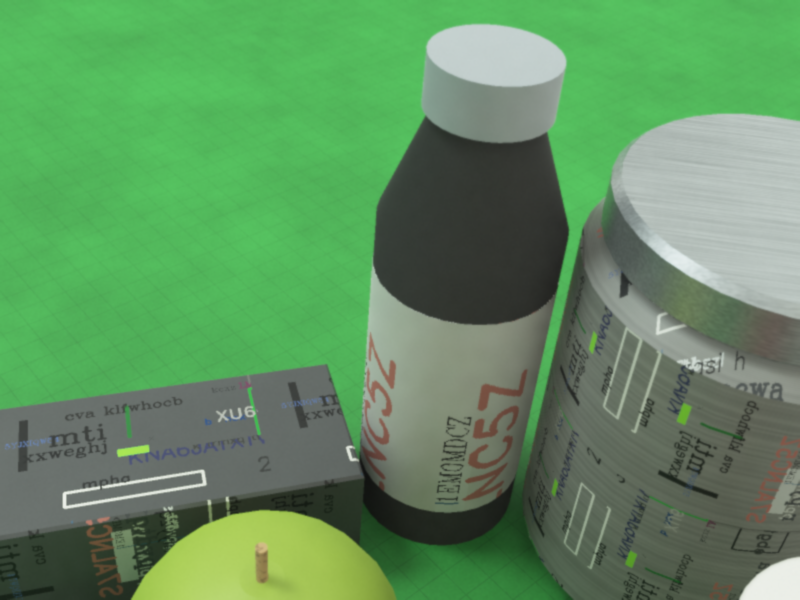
- the point at (562, 182)/the bottle at (463, 287) farther from lens: point at (562, 182)
- nearer the camera, the point at (113, 483) or the point at (84, 50): point at (113, 483)
- the point at (351, 424) vs the point at (704, 163) nearer: point at (704, 163)
- depth of the point at (558, 203) (cm): 22.6
